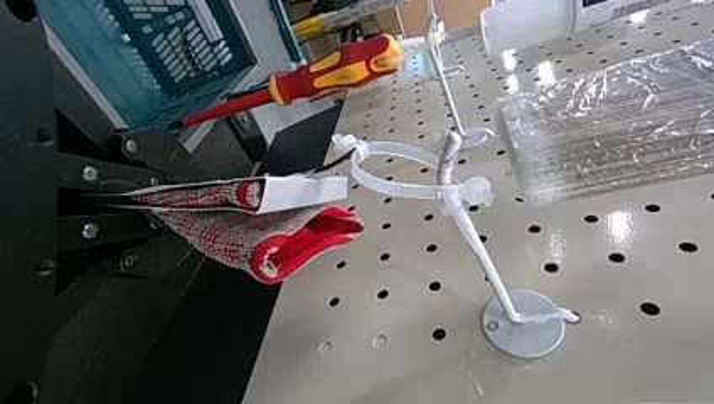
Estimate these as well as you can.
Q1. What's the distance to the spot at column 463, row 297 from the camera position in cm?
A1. 18.5 cm

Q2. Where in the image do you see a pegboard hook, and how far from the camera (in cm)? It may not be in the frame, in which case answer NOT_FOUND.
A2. column 479, row 244, 13.0 cm

